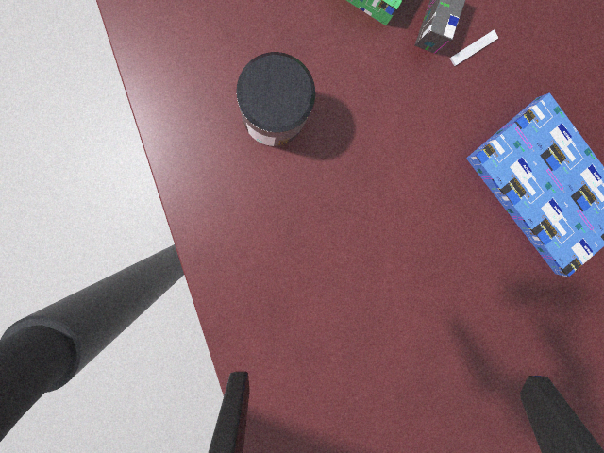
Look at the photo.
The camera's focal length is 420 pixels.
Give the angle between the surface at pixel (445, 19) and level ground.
0 deg

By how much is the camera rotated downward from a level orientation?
84 deg

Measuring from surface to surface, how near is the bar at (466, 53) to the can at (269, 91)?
19 centimeters

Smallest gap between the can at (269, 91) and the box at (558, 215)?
21 centimeters

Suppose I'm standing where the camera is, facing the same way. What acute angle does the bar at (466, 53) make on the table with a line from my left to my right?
33 deg

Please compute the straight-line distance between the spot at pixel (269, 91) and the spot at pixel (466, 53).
27 centimeters

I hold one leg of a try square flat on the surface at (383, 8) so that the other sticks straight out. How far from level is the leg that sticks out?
0 deg

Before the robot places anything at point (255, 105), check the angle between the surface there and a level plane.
0 deg

